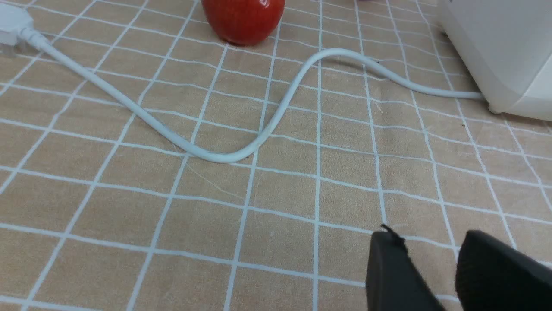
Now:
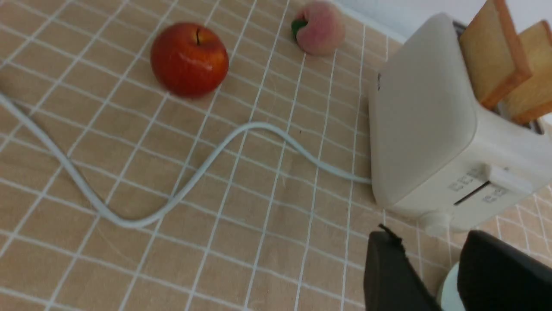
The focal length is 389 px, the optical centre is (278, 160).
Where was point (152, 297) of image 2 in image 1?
[271, 230]
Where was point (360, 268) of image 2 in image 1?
[507, 180]
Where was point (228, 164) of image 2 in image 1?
[311, 97]
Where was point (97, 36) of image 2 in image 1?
[143, 7]
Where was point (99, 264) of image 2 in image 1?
[200, 201]
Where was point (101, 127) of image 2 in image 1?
[167, 78]
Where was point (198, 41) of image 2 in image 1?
out of view
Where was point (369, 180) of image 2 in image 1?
[477, 93]
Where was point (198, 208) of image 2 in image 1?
[293, 140]
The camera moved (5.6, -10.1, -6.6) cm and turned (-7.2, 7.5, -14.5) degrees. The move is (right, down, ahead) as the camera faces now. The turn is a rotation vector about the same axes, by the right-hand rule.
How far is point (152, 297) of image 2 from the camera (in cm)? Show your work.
Same point in image 1: (271, 230)
Lens distortion: small
Corrected for the turn = (271, 230) rotated by (7.2, -7.5, 14.5) degrees = (209, 171)
Disparity in y = 171 - 297 = -126 px
Pixels from centre = 171 - 160 = 11 px
Depth = (focal length * move down - pixels from centre * move ahead) / disparity = (389 * (-10.1) - 11 * (-6.6)) / (-126) = (-3928.9 - (-72.6)) / (-126) = -3856.3 / (-126) = 30.6 cm
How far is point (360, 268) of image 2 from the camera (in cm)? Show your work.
Same point in image 1: (507, 180)
Lens distortion: small
Corrected for the turn = (507, 180) rotated by (7.2, -7.5, 14.5) degrees = (437, 178)
Disparity in y = 178 - 268 = -90 px
Pixels from centre = 178 - 160 = 18 px
Depth = (focal length * move down - pixels from centre * move ahead) / disparity = (389 * (-10.1) - 18 * (-6.6)) / (-90) = (-3928.9 - (-118.8)) / (-90) = -3810.1 / (-90) = 42.3 cm
